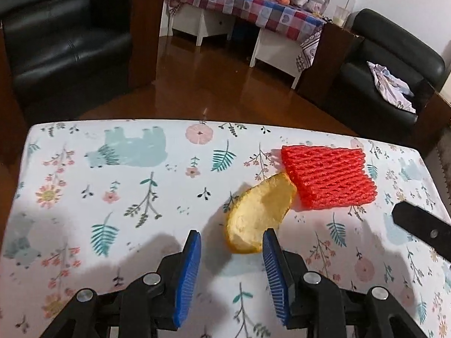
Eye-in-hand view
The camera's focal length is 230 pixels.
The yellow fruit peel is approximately 3.4 cm in width.
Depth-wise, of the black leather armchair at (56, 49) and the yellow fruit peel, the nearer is the yellow fruit peel.
